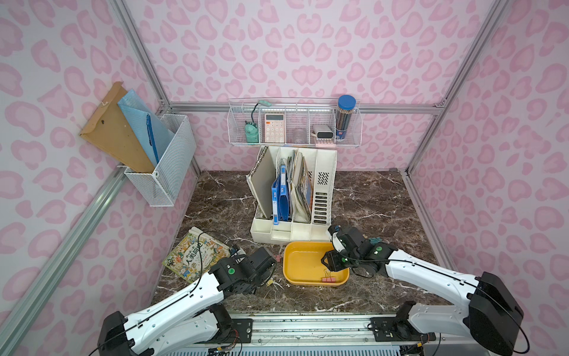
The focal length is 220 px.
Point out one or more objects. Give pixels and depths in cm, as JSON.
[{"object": "white digital clock", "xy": [322, 132], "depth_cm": 90.1}, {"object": "clear glass jar", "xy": [299, 136], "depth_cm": 97.2}, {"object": "pink white calculator", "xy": [274, 127], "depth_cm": 96.8}, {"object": "green desk lamp", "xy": [251, 131], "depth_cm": 92.4}, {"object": "grey spiral notebook", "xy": [260, 176], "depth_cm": 83.1}]
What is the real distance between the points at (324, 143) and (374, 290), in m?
0.59
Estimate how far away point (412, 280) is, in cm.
52.7
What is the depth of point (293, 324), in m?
0.77
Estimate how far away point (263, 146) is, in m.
0.95
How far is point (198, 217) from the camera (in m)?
1.05
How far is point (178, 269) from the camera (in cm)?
88.9
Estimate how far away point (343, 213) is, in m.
1.05
